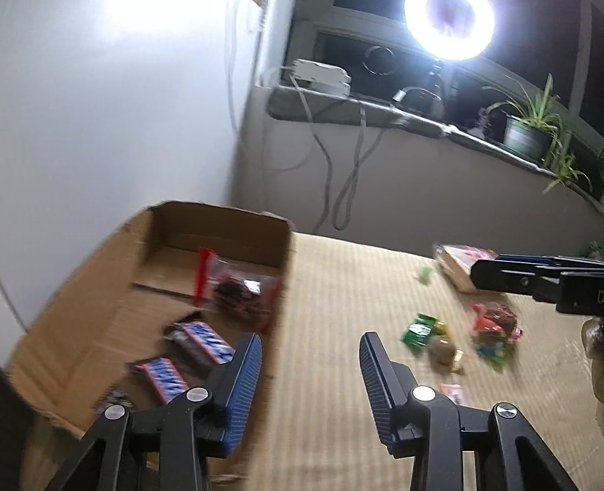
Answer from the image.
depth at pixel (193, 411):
6.4 centimetres
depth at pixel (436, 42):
56.2 centimetres
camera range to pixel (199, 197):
48.0 centimetres
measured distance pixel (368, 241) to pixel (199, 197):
44.8 centimetres
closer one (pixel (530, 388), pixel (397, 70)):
Pixel (530, 388)
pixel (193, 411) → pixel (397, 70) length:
152.9 centimetres
